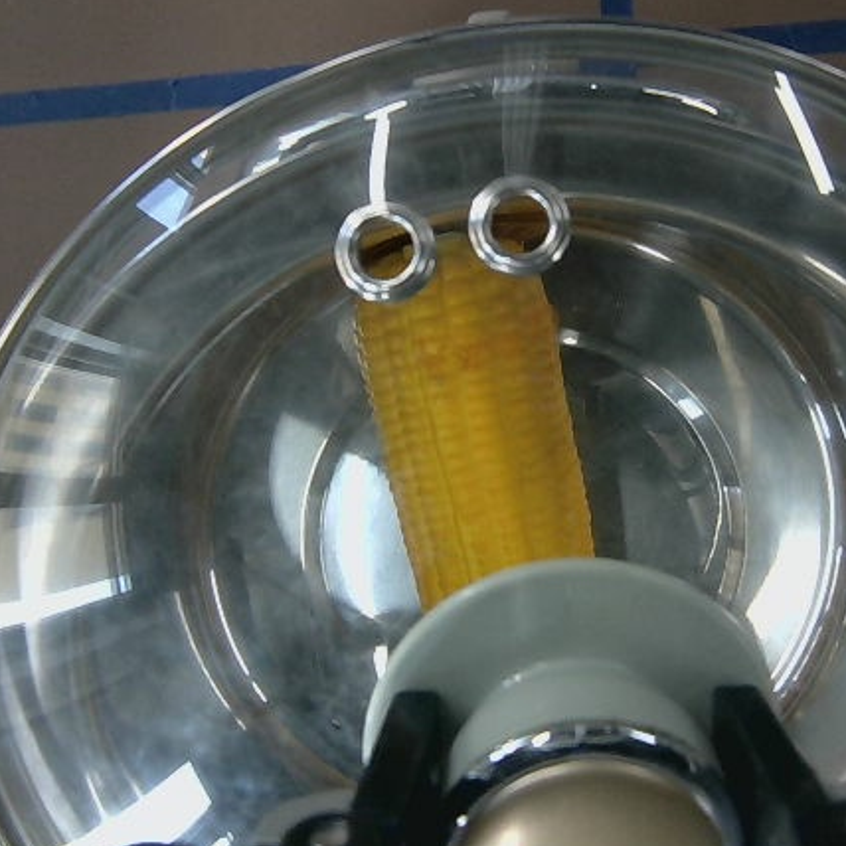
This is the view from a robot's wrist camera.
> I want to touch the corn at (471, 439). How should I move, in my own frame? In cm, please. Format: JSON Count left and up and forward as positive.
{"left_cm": 2.0, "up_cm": 4.4, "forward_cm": 6.3}
